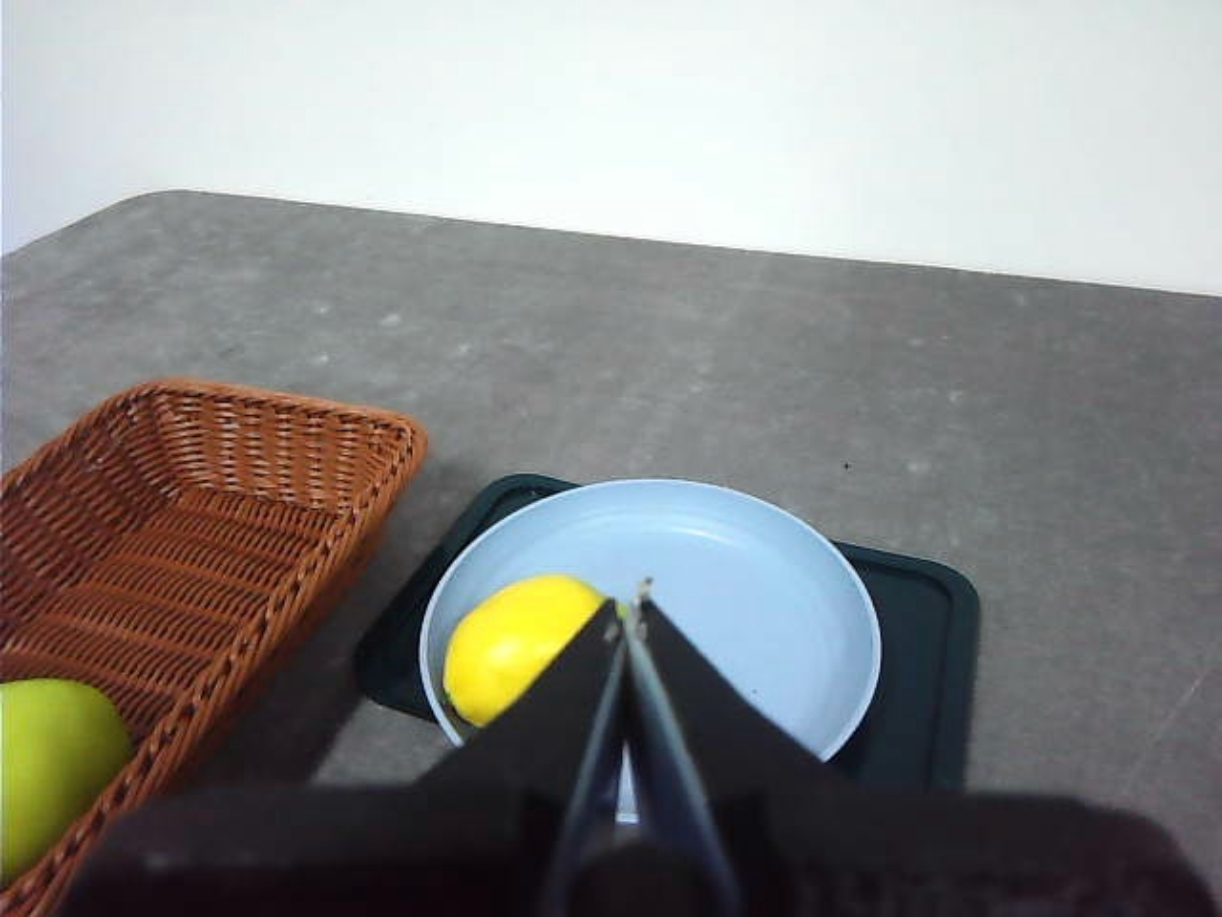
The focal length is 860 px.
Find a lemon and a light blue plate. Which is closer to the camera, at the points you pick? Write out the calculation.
Lemon: pixel (520, 629), depth ≈ 33.9 cm
Light blue plate: pixel (749, 581), depth ≈ 42.3 cm
Depths: 33.9 < 42.3
Closer: lemon
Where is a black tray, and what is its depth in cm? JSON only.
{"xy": [909, 744], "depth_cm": 35.4}
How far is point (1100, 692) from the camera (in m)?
0.375
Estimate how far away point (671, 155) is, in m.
0.739
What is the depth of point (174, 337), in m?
0.674
